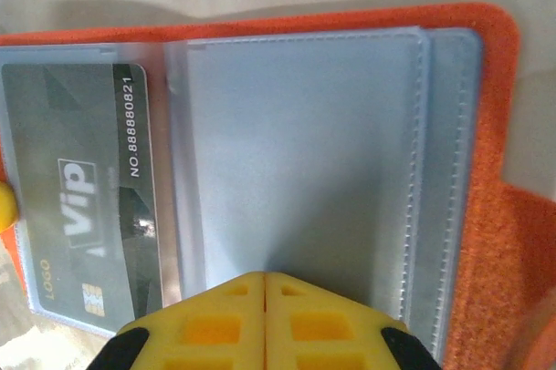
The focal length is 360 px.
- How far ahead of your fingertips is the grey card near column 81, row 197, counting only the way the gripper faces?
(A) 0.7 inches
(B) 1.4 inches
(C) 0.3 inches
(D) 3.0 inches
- (A)
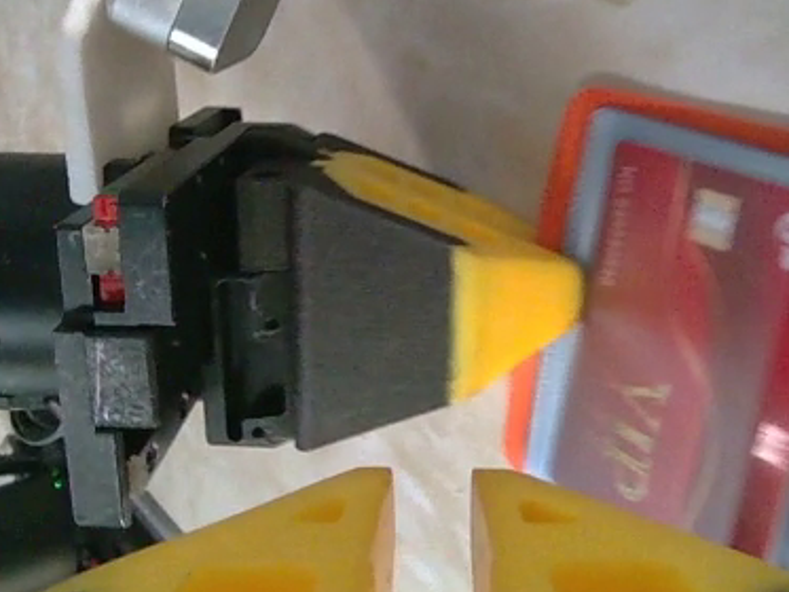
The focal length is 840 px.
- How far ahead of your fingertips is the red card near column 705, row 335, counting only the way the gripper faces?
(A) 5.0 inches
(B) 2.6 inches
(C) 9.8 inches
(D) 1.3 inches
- (B)
